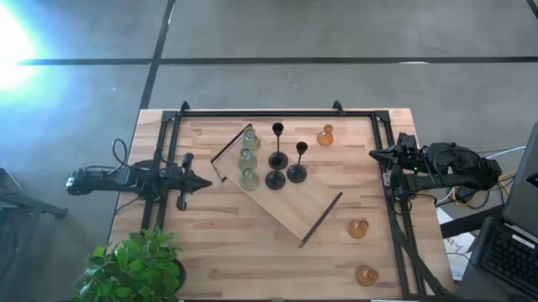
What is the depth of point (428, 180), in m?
0.914
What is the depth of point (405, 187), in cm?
90.6
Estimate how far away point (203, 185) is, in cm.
87.6
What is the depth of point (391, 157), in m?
0.781
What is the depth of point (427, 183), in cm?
91.1
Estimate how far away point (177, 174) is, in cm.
80.9
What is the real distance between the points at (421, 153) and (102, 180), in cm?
98.4
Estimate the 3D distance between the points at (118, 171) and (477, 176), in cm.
118.6
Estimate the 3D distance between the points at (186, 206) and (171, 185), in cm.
8.6
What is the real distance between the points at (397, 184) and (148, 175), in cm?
71.5
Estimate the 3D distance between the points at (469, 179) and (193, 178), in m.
0.918
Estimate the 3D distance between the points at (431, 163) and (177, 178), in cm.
71.7
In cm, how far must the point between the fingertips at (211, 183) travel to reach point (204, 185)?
2.3
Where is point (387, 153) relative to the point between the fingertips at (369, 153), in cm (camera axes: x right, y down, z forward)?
4.6, 0.0, -2.3
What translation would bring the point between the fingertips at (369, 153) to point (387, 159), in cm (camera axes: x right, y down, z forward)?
4.4, 2.0, -3.4
